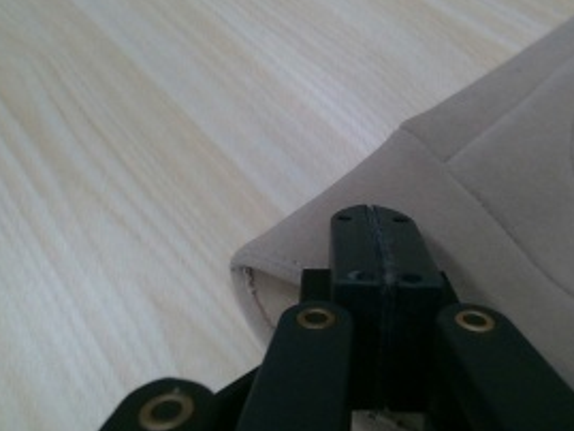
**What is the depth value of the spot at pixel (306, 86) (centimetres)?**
14.0 centimetres.

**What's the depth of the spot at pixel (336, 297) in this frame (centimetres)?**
7.5 centimetres.

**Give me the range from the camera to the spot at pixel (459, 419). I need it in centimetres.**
6.2 centimetres.

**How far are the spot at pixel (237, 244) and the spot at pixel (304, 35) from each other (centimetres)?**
7.2 centimetres.

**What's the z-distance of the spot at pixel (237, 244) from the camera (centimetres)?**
12.3 centimetres.

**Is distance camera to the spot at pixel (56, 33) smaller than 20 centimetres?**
Yes.

